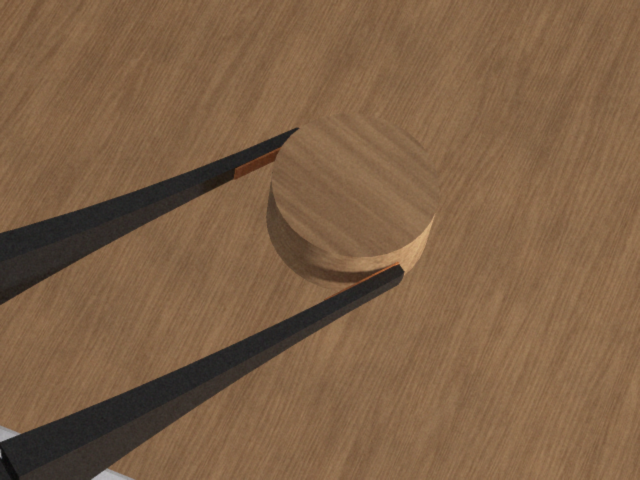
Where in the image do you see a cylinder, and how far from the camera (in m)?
(350,199), 0.497 m

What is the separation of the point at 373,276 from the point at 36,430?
104 mm

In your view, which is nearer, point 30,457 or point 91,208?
point 30,457

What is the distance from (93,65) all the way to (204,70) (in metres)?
0.112

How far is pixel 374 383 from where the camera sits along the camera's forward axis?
157.4 cm

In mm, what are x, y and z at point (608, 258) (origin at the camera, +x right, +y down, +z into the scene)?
(261, 17, 1617)

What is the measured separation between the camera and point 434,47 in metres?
1.748

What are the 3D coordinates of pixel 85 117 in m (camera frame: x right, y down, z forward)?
(-0.229, -0.119, 1.741)

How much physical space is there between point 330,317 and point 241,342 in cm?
2.7

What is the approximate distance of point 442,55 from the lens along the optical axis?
5.717ft

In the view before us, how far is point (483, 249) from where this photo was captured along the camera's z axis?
1632 millimetres

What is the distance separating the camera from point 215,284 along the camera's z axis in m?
1.637

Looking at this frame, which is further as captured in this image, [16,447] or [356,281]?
[356,281]

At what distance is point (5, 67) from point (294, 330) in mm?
1347

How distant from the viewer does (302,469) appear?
154.0 centimetres

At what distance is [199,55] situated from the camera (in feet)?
5.796

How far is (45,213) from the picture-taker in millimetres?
1690

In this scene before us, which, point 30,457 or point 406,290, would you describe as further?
point 406,290
